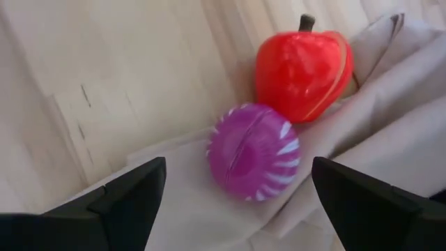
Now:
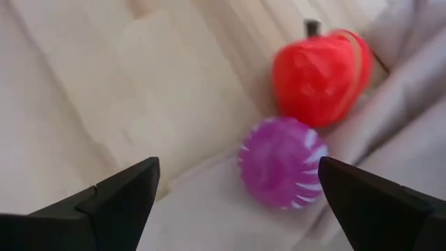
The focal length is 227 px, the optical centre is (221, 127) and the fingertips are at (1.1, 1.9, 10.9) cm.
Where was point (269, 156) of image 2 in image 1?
[241, 142]
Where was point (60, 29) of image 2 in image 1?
out of view
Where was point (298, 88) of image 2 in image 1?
[281, 78]
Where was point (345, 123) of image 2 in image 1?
[317, 124]
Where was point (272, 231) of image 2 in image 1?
[230, 221]
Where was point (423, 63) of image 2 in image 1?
[394, 81]
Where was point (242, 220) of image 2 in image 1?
[201, 207]
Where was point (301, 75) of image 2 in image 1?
[286, 66]
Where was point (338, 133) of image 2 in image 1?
[309, 133]
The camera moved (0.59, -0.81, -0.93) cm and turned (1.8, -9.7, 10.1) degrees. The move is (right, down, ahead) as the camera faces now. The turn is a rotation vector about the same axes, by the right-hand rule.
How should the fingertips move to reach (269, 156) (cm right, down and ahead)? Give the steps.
In image 1: (241, 142)
Lens distortion: small
Corrected for the turn = (241, 142) rotated by (-1.8, 9.7, -10.1) degrees = (284, 142)
Shift in x = 284 - 269 = 15 px
Pixels from centre = 284 - 221 = 63 px
Depth = (focal length * move right - pixels from centre * move ahead) / shift = (227 * 0.59 - 63 * (-0.93)) / 15 = (133.93 - (-58.59)) / 15 = 192.52 / 15 = 12.8 cm
Right of the camera = (x - centre x) * depth / focal length = (269 - 221) * 12.8 / 227 = 2.7 cm
Down from the camera = (y - centre y) * depth / focal length = (156 - 127) * 12.8 / 227 = 1.6 cm
Offset = (right, down, depth) - fingertips = (2.7, 1.6, 12.8) - (1.1, 1.9, 10.9) = (1.6, -0.3, 1.9) cm
Between the fingers? no
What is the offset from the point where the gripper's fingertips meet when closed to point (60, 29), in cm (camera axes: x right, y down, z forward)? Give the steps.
In image 1: out of view, so can't triangulate
Depth: about 16.8 cm
Right of the camera: about -12.1 cm
Down from the camera: about -7.3 cm
Offset = (right, down, depth) - fingertips = (-12.1, -7.3, 16.8) - (1.1, 1.9, 10.9) = (-13.2, -9.2, 5.9) cm
Between the fingers? no
